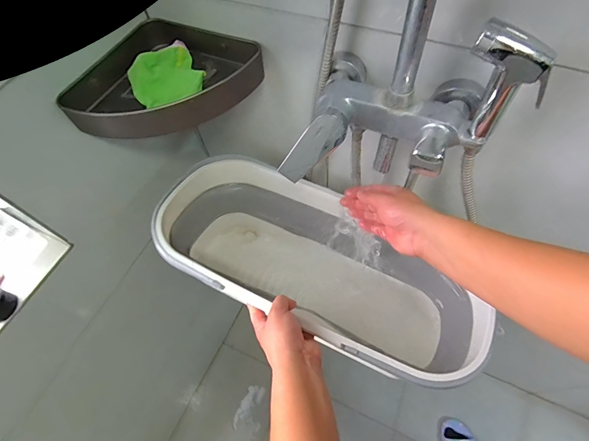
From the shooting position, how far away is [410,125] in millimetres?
411

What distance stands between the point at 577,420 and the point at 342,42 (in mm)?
1502

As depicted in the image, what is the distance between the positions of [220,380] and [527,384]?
3.869 feet

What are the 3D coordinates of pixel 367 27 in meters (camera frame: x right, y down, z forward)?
(0.088, -0.233, 0.409)

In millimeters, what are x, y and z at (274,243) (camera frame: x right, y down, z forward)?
(-42, 50, 740)

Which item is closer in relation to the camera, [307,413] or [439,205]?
[307,413]

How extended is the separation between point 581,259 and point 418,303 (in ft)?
1.146

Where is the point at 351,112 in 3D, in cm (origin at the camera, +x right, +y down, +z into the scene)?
(7.0, -13.4, 42.0)

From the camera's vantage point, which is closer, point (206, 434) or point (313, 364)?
point (313, 364)

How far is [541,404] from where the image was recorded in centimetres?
123.3

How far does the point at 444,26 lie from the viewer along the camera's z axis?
0.362m

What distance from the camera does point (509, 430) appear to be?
48.72 inches

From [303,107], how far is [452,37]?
0.804 feet

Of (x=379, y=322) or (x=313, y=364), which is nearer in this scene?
(x=313, y=364)

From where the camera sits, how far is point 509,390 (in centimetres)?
128.1

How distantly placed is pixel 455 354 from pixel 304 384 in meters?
0.283

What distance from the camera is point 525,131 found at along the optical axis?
41.8 centimetres

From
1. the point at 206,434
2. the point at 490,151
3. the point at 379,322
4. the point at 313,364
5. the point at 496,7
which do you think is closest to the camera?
the point at 496,7

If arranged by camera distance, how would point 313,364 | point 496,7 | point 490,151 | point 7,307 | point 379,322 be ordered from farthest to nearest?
1. point 379,322
2. point 7,307
3. point 490,151
4. point 313,364
5. point 496,7

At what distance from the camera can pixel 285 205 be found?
69.2 centimetres

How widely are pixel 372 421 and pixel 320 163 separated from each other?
1.057 metres

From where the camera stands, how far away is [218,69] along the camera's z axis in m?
0.538

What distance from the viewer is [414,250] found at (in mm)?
429
